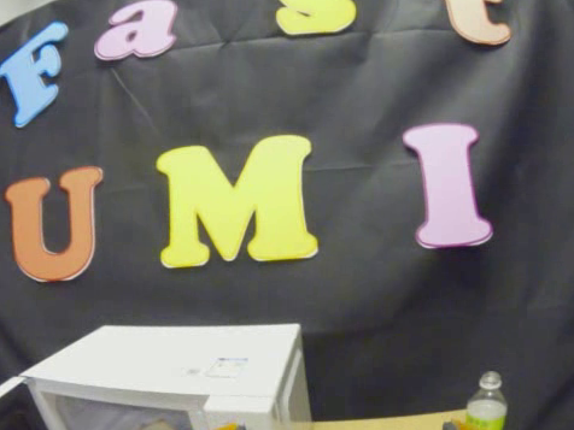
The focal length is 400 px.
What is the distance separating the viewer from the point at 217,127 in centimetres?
88.1

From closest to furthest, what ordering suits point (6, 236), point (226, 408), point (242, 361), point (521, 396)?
point (226, 408) < point (242, 361) < point (521, 396) < point (6, 236)

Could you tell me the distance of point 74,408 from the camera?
49.2cm

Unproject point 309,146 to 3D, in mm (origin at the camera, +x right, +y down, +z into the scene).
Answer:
(47, -175, 852)

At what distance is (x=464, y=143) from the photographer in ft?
2.541

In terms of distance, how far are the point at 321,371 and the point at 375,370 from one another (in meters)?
0.124

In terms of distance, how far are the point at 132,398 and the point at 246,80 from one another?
779 mm

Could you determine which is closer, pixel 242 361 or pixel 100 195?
pixel 242 361

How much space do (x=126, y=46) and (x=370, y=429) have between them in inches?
47.53

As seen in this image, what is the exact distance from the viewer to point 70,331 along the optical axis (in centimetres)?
87.9

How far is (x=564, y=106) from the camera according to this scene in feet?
2.382

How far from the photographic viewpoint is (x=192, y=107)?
884 mm

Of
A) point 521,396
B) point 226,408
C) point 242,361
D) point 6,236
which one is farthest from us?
point 6,236

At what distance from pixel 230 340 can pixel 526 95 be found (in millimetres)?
875

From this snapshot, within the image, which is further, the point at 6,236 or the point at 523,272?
the point at 6,236

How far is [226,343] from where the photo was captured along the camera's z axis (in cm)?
60.3

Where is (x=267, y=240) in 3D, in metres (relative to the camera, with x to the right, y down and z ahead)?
(-0.044, 0.062, 0.848)

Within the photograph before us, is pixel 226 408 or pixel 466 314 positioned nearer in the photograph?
pixel 226 408

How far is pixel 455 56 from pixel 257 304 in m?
0.814

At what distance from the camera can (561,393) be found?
69.4 centimetres

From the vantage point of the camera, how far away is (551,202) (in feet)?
2.397

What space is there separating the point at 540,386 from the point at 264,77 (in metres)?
1.085

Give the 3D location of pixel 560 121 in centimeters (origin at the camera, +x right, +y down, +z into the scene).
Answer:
(62.8, -29.2, 72.8)
